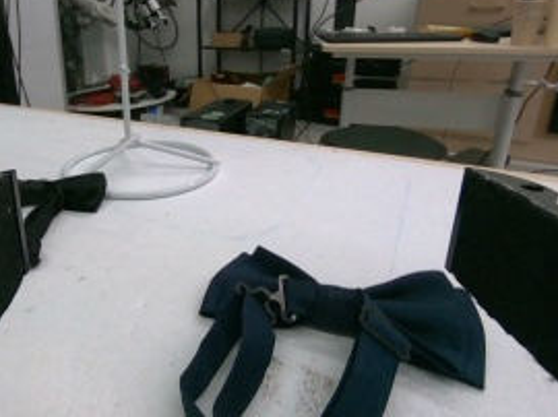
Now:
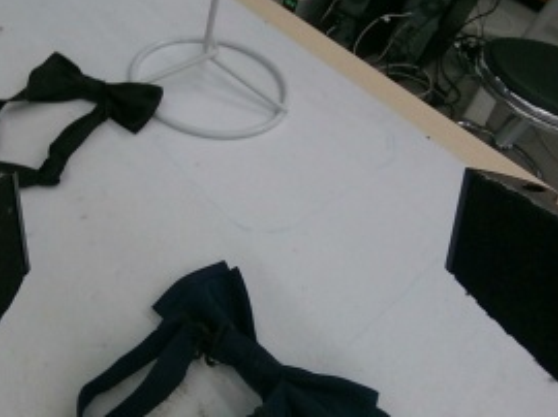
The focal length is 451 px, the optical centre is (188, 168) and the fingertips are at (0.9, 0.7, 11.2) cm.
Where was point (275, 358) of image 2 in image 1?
[344, 286]
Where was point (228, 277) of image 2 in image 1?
[257, 258]
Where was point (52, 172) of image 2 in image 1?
[31, 250]
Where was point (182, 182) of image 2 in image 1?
[163, 227]
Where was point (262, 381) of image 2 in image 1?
[346, 310]
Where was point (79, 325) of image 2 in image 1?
[133, 355]
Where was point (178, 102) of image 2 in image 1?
[122, 185]
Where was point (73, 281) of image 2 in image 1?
[103, 326]
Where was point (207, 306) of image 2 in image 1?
[256, 280]
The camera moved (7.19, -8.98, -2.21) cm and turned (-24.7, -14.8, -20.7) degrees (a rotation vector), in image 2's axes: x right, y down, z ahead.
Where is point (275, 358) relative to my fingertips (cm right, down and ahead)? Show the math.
Same point in image 1: (344, 286)
Lens distortion: small
Corrected for the turn = (344, 286) rotated by (24.7, 14.8, 20.7) degrees = (455, 167)
Parallax in y = 167 - 358 = -191 px
Pixels from centre = 167 - 168 = -1 px
Depth = (focal length * move down - pixels from centre * move ahead) / parallax = (451 * (-8.98) - (-1) * (-2.21)) / (-191) = (-4049.98 - 2.21) / (-191) = -4052.19 / (-191) = 21.2 cm
Right of the camera = (x - centre x) * depth / focal length = (275 - 188) * 21.2 / 451 = 4.1 cm
Down from the camera = (y - centre y) * depth / focal length = (358 - 168) * 21.2 / 451 = 8.9 cm
Offset = (right, down, depth) - fingertips = (4.1, 8.9, 21.2) - (0.9, 0.7, 11.2) = (3.2, 8.2, 10.0) cm
If I closed now, would that point be between the fingertips? no
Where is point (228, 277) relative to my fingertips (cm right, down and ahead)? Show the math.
Same point in image 1: (257, 258)
Lens distortion: small
Corrected for the turn = (257, 258) rotated by (24.7, 14.8, 20.7) degrees = (379, 106)
Parallax in y = 106 - 277 = -171 px
Pixels from centre = 106 - 168 = -62 px
Depth = (focal length * move down - pixels from centre * move ahead) / parallax = (451 * (-8.98) - (-62) * (-2.21)) / (-171) = (-4049.98 - 137.02) / (-171) = -4187 / (-171) = 24.5 cm
Right of the camera = (x - centre x) * depth / focal length = (228 - 188) * 24.5 / 451 = 2.2 cm
Down from the camera = (y - centre y) * depth / focal length = (277 - 168) * 24.5 / 451 = 5.9 cm
Offset = (right, down, depth) - fingertips = (2.2, 5.9, 24.5) - (0.9, 0.7, 11.2) = (1.3, 5.2, 13.3) cm
If I closed now, would that point be between the fingertips? no
